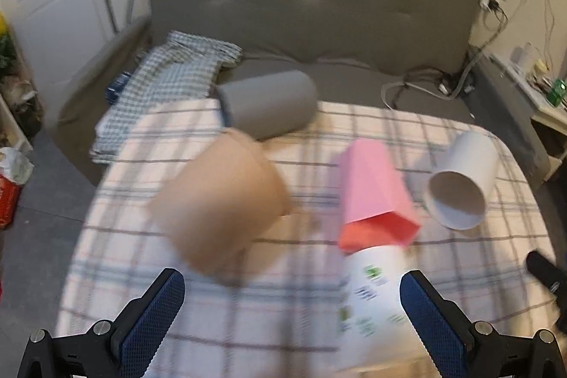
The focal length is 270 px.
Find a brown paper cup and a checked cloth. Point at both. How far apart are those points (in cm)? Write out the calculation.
Brown paper cup: at (228, 196), depth ≈ 16.7 cm
Checked cloth: at (180, 70), depth ≈ 65.0 cm
Offset in the image plane ≈ 45.6 cm
Depth offset = 65.0 − 16.7 = 48.3 cm
Distance = √(offset in the image plane² + depth offset²) = √(45.6² + 48.3²) = 66.4 cm
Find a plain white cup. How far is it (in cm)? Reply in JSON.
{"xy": [457, 192], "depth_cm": 25.3}
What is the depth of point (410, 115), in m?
0.346
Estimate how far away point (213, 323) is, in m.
0.184
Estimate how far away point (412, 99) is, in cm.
71.2
